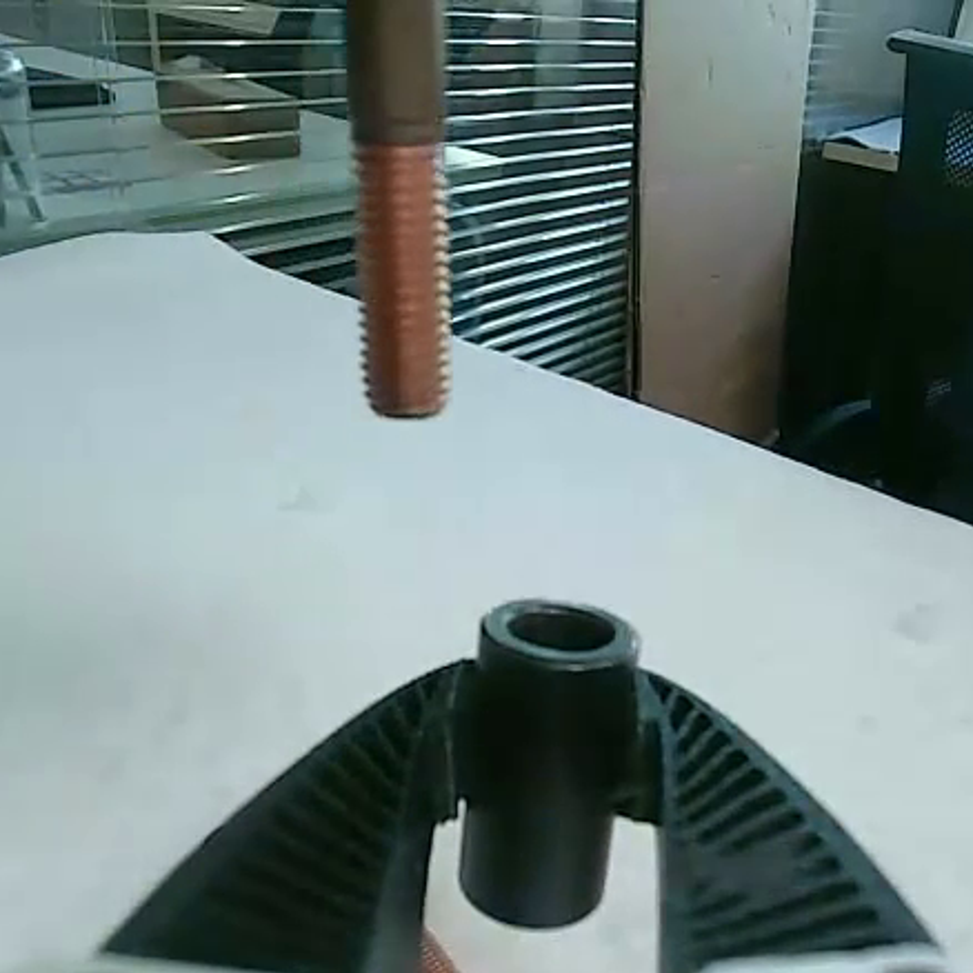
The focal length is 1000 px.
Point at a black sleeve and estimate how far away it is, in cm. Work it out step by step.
Location: (543, 780)
Edge pixels: (549, 603), (549, 927)
Apparent size = 927 - 603 = 324 px
Actual size ≈ 4.2 cm
Distance from the camera = focal length × actual size / apparent size = 1000 × 4.2 / 324 = 13.0 cm
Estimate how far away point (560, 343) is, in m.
1.340
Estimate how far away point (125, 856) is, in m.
0.263
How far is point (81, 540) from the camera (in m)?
0.394
